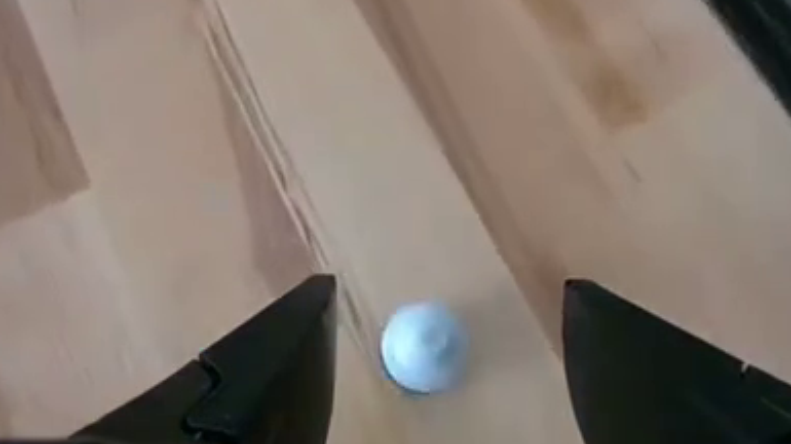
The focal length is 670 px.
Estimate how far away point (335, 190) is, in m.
0.178
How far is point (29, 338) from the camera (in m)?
0.165
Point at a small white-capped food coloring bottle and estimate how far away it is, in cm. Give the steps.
Location: (422, 344)
Endpoints: (424, 303), (424, 393)
Apparent size = 393 - 303 = 90 px
Actual size ≈ 1.8 cm
Depth = focal length × actual size / apparent size = 670 × 1.8 / 90 = 13.4 cm
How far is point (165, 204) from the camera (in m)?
0.176
